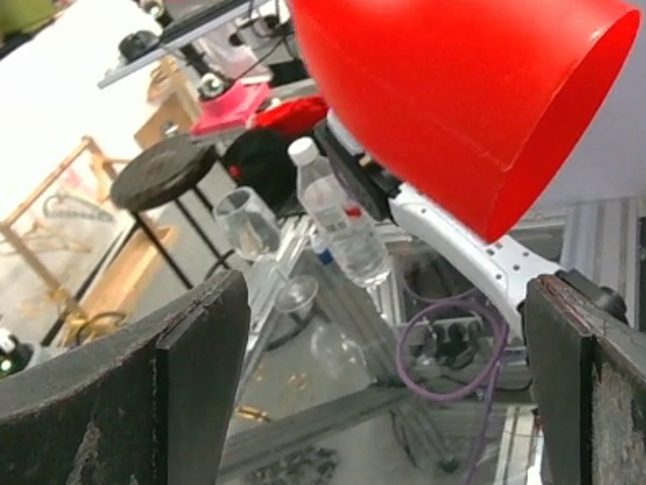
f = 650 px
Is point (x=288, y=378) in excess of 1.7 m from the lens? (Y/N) N
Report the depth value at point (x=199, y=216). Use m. 2.332 m
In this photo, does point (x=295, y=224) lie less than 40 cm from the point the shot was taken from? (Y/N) N
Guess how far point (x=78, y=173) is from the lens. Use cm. 265.9 cm
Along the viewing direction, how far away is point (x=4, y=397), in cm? 8.5 cm
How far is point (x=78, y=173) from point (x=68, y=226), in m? 0.218 m
